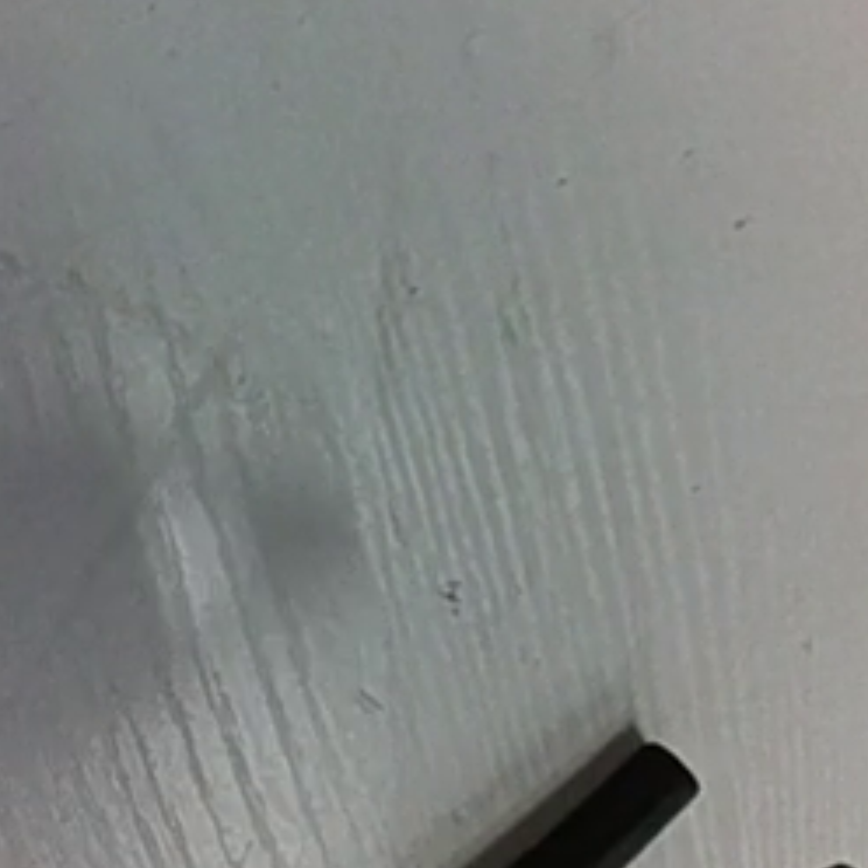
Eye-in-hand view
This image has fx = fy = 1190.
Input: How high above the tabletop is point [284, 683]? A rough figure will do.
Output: Its height is 0.00m.
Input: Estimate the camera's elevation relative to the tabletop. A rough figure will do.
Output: The camera is at 0.13m.
